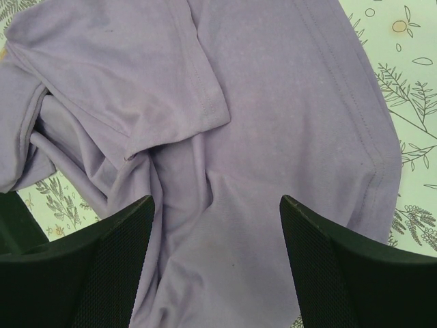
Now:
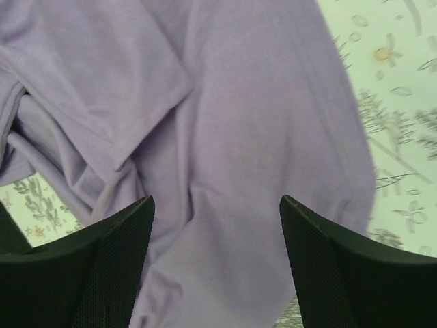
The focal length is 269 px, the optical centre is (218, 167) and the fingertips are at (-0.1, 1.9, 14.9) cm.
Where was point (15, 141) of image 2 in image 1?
[38, 140]
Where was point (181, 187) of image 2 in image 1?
[199, 175]
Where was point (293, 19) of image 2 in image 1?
[305, 1]
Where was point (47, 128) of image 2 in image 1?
[68, 124]
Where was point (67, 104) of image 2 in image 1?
[85, 101]
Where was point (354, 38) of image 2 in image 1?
[369, 14]
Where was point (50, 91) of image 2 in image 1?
[70, 90]
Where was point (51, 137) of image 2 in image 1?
[72, 132]
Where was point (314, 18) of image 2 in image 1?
out of view
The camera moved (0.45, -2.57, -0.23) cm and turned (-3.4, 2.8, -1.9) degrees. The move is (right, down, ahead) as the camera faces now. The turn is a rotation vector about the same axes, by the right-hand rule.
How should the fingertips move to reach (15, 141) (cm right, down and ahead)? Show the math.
Same point in image 1: (38, 140)
Lens distortion: small
Without the rotation = (38, 140) rotated by (3.4, -2.8, 1.9) degrees = (18, 116)
Parallax in y = 116 - 141 = -25 px
Pixels from centre = 116 - 167 = -51 px
Depth = (focal length · move down - pixels from centre · move ahead) / parallax = (269 · (-2.57) - (-51) · (-0.23)) / (-25) = (-691.33 - 11.73) / (-25) = -703.06 / (-25) = 28.1 cm
Right of the camera ≈ -21.6 cm
Down from the camera ≈ -2.7 cm
Offset = (right, down, depth) - fingertips = (-21.6, -2.7, 28.1) - (-0.1, 1.9, 14.9) = (-21.5, -4.6, 13.2) cm
Would closing now pinch that exact spot? no
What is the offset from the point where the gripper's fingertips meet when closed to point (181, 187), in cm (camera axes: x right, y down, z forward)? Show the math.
Same point in image 1: (199, 175)
Lens distortion: small
Without the rotation = (199, 175) rotated by (3.4, -2.8, 1.9) degrees = (186, 158)
Parallax in y = 158 - 187 = -29 px
Pixels from centre = 158 - 167 = -9 px
Depth = (focal length · move down - pixels from centre · move ahead) / parallax = (269 · (-2.57) - (-9) · (-0.23)) / (-29) = (-691.33 - 2.07) / (-29) = -693.4 / (-29) = 23.9 cm
Right of the camera = (x - centre x) · depth / focal length = (181 - 218) · 23.9 / 269 = -3.3 cm
Down from the camera = (y - centre y) · depth / focal length = (187 - 167) · 23.9 / 269 = 1.8 cm
Offset = (right, down, depth) - fingertips = (-3.3, 1.8, 23.9) - (-0.1, 1.9, 14.9) = (-3.2, -0.1, 9.0) cm
Would closing now pinch that exact spot? no
